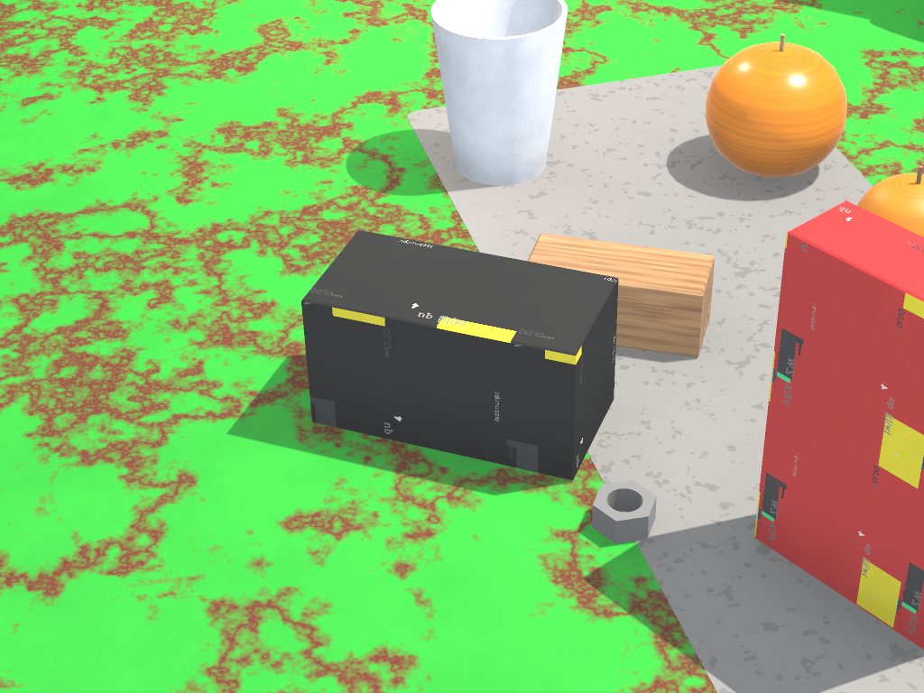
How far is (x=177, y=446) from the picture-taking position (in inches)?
32.14

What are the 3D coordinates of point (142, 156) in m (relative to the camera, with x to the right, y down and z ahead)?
(-0.199, -0.118, 1.052)

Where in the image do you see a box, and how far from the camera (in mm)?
(462, 352), 768 mm

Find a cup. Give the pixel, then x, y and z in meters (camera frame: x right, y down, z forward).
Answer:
(499, 83), at (0.021, -0.150, 0.965)

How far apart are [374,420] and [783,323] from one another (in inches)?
8.66

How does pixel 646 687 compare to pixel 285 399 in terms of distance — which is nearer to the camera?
pixel 646 687

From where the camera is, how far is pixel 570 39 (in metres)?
1.177

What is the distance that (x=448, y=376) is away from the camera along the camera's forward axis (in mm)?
780

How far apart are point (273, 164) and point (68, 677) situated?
0.428 meters

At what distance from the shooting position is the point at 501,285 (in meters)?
0.792

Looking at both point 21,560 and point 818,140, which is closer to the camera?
point 21,560

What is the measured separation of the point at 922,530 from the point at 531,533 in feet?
0.582

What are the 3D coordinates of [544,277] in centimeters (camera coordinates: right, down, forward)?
(3.9, -3.3, 79.7)

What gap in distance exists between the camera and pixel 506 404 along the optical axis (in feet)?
2.547

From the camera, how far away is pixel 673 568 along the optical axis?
73.9 cm

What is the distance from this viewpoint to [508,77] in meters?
0.962

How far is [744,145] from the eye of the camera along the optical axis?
0.978 metres

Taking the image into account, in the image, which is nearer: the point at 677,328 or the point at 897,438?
the point at 897,438

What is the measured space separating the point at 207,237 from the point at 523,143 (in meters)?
0.193
